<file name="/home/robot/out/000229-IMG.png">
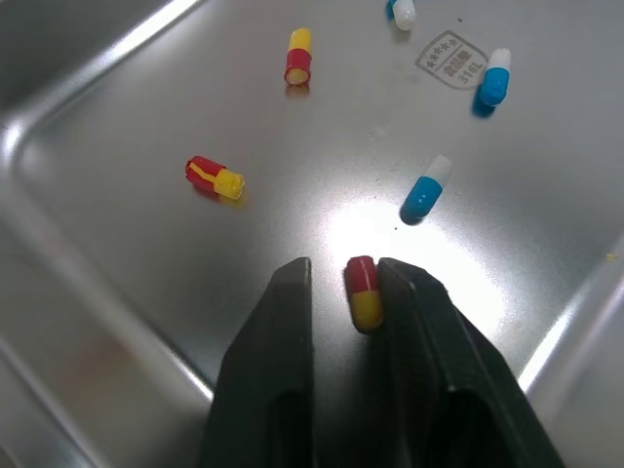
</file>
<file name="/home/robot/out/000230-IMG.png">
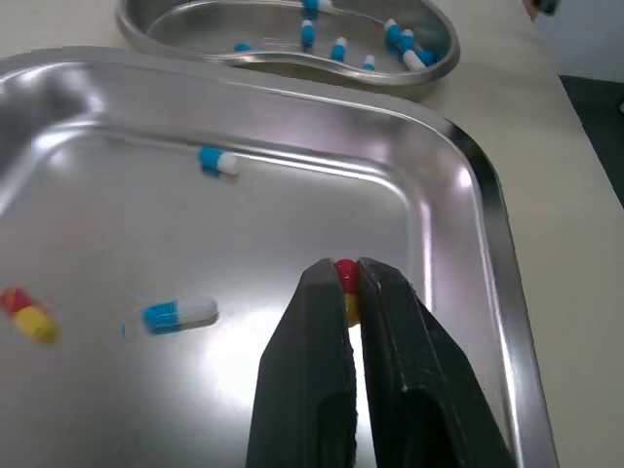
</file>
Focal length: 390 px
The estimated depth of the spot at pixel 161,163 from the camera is 7 inches.
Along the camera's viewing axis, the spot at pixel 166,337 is 5 inches out.
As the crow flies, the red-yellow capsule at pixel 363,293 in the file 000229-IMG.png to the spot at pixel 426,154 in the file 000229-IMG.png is 2 inches.
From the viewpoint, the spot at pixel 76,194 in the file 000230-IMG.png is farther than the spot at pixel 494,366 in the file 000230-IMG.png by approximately 2 inches.
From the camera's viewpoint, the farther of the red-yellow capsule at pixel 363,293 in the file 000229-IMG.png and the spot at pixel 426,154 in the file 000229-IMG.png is the spot at pixel 426,154 in the file 000229-IMG.png.
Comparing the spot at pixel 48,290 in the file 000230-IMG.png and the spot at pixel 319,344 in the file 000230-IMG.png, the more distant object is the spot at pixel 48,290 in the file 000230-IMG.png.
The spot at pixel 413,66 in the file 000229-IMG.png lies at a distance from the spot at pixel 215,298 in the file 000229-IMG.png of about 4 inches.
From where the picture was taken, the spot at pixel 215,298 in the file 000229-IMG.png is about 4 inches away.
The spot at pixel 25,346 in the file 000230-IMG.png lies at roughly 5 inches from the camera.
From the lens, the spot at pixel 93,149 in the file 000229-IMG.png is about 5 inches away.
